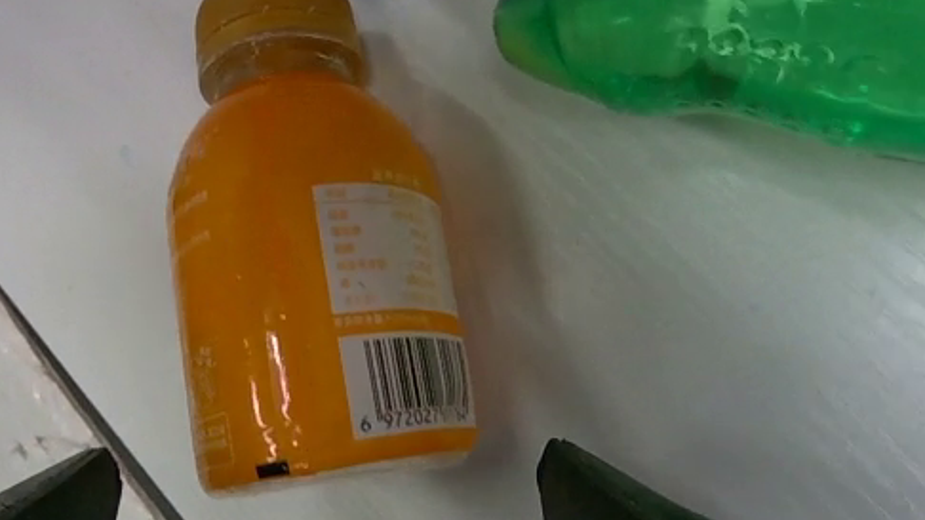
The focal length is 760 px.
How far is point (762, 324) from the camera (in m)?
0.160
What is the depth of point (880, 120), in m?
0.120
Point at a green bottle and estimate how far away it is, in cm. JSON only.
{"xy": [796, 16], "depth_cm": 11.6}
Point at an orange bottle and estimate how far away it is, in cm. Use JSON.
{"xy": [322, 345], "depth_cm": 14.1}
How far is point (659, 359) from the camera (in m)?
0.170
